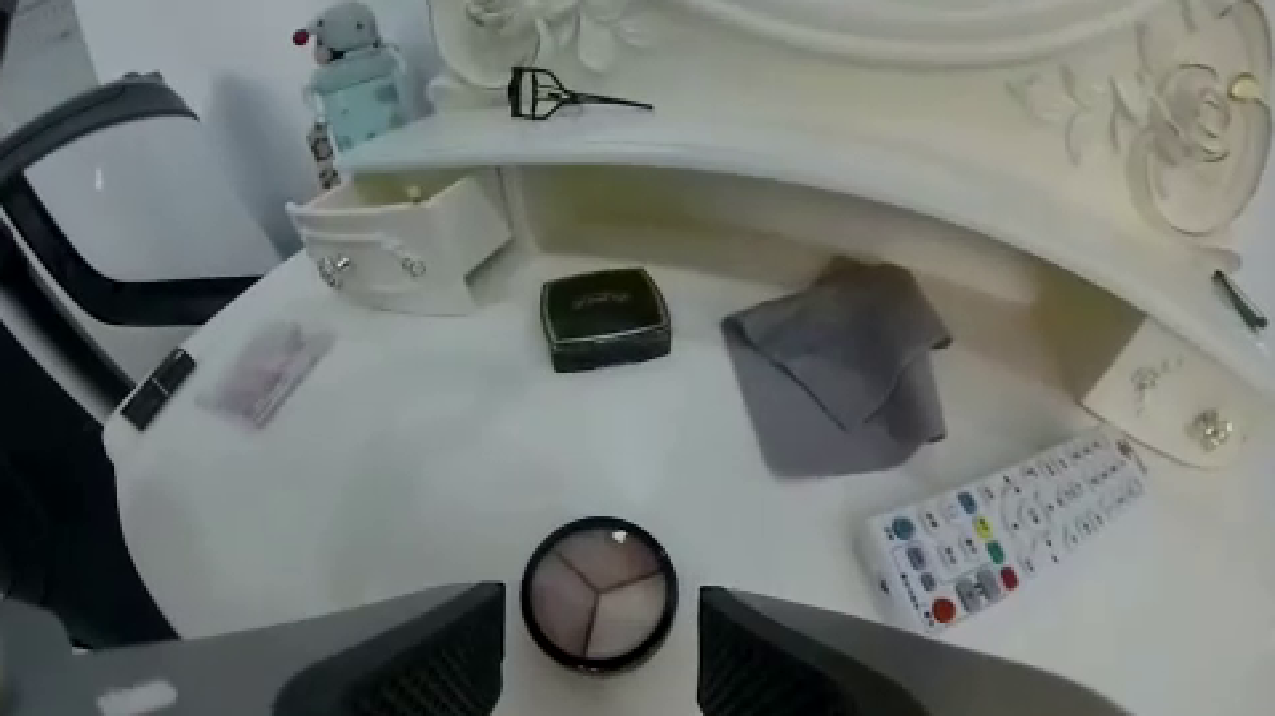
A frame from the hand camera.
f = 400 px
Determine the distance from the small drawer @ (x=405, y=240) to the square black case @ (x=605, y=320). Answer in meters.
0.128 m.

How far would I have to move to get from the snowman figurine @ (x=355, y=65) to the grey cloth @ (x=847, y=365) in a straight line, in meters?
0.459 m.

How far is the eyelash curler @ (x=565, y=94) from the round eyeshadow compact @ (x=597, y=597), in meters?
0.302 m.

Not the length, the width: how wide is the square black case, in meters?
0.064 m.

Is the small drawer or is the round eyeshadow compact the farther one from the camera?
The small drawer.

I'm trying to tell which is farther from the camera, the square black case or the snowman figurine.
The snowman figurine.

